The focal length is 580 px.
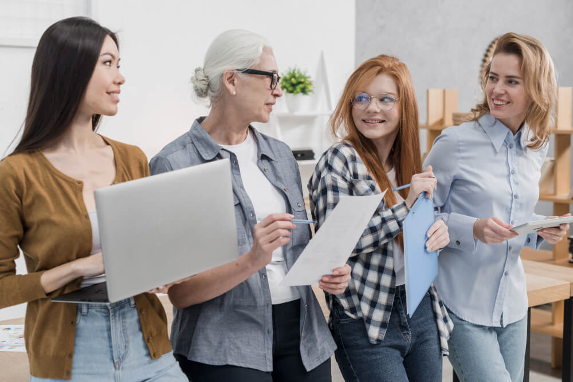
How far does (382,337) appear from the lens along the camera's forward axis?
57.2 inches

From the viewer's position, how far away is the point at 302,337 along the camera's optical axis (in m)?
1.44

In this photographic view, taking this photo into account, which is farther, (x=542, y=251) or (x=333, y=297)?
(x=542, y=251)

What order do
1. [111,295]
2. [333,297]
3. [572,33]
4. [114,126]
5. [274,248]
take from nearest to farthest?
1. [111,295]
2. [274,248]
3. [333,297]
4. [114,126]
5. [572,33]

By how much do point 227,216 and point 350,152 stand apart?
0.42 m

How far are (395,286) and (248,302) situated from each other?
1.28 feet

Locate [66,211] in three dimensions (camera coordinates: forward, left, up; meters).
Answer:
(1.21, 0.46, -0.04)

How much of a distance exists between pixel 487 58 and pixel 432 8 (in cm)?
72

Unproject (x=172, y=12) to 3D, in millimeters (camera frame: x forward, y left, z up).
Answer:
(3588, 709, 1114)

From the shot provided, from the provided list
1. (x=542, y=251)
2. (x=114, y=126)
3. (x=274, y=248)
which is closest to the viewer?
(x=274, y=248)

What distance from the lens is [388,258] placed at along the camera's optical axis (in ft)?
4.90

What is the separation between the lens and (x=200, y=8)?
145 inches

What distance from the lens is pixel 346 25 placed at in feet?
14.1

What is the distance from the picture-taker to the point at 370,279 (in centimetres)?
148

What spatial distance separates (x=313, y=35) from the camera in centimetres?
416

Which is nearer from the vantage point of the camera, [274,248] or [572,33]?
[274,248]

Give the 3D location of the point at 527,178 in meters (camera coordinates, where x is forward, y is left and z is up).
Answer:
(1.78, -0.75, 0.04)

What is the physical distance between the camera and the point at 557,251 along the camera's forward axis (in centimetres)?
380

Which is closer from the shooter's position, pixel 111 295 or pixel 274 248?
pixel 111 295

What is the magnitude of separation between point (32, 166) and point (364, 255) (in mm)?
824

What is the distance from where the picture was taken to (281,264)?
1.46 m

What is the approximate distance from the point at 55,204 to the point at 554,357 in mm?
3409

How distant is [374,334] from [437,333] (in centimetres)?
23
